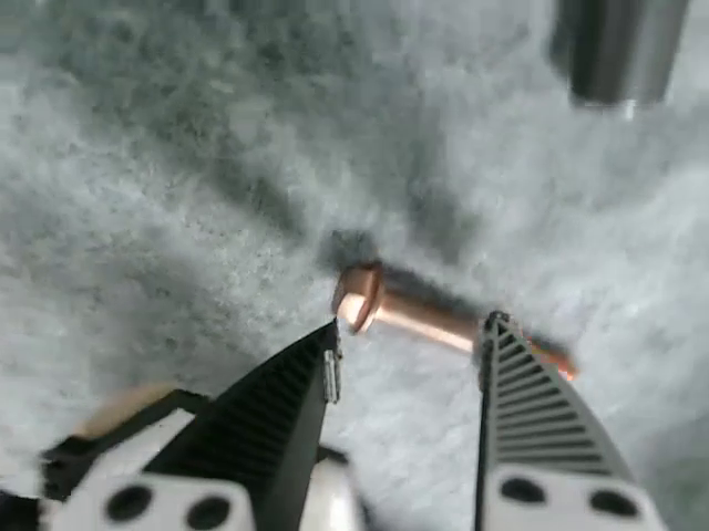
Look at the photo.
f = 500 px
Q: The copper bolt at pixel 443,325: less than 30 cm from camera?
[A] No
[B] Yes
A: B
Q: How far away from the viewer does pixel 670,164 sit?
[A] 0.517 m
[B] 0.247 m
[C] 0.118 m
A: C
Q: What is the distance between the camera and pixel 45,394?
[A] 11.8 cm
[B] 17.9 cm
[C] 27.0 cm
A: B
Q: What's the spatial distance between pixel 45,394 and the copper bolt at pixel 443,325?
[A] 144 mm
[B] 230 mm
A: A
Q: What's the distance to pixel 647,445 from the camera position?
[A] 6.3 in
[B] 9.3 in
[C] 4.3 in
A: A
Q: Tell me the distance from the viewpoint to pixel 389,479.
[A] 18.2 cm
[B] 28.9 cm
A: A
